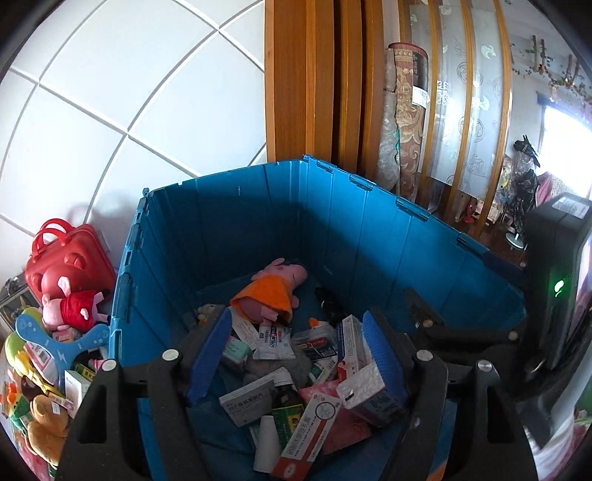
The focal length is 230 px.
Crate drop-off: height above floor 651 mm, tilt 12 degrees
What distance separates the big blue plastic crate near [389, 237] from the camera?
In camera coordinates, the big blue plastic crate near [389, 237] has a depth of 35.9 cm.
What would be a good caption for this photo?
A gripper reaches over a deep plastic crate holding a plush pig and an assortment of small packages.
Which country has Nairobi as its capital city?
Nairobi is the capital city of Kenya.
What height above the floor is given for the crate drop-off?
651 mm
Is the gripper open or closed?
The gripper is open, with its two fingers spread apart.
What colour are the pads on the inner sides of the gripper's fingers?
The pads on the gripper's fingers are blue.
